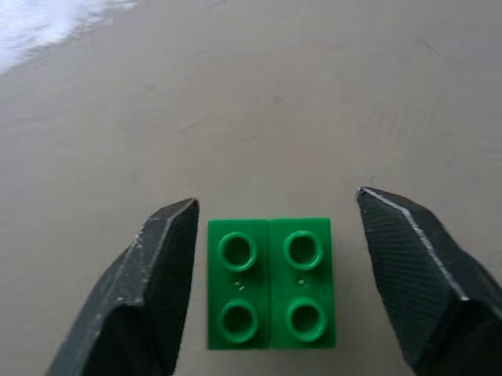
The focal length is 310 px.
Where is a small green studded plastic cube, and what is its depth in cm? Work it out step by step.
Location: (271, 297)
Edges: (270, 220), (271, 347)
Size in pixels = √((271 - 270)² + (347 - 220)²) = 127 px
Actual size ≈ 3.6 cm
Distance from the camera = focal length · actual size / size in pixels = 310 · 3.6 / 127 = 8.8 cm
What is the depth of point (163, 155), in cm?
12.4
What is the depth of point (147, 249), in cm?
6.7
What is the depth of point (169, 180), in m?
0.12
